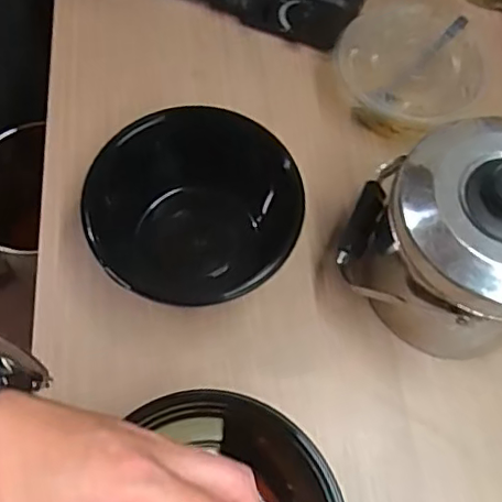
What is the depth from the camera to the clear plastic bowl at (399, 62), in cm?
59.5
